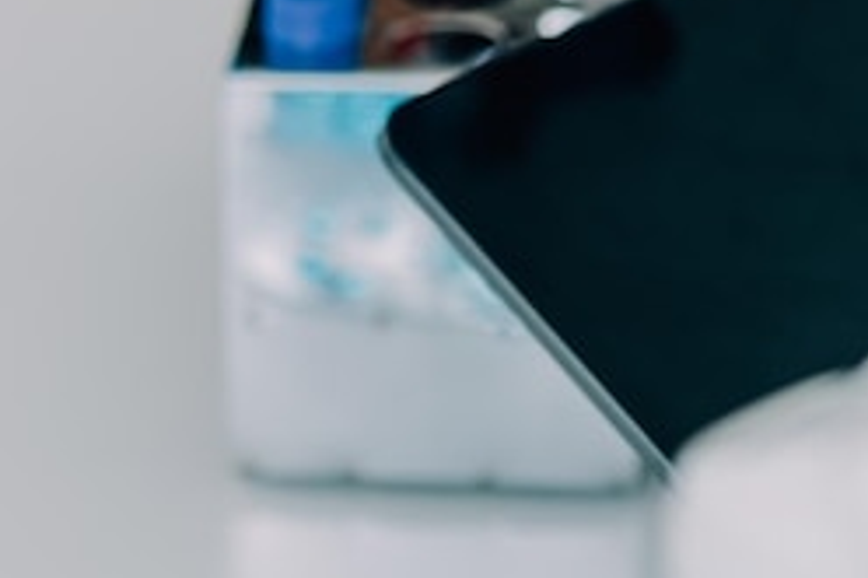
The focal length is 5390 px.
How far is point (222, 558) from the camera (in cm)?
136.8
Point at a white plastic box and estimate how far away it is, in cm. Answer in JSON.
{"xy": [376, 313], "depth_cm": 134.2}
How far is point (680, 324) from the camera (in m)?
1.201
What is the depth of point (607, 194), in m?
1.210
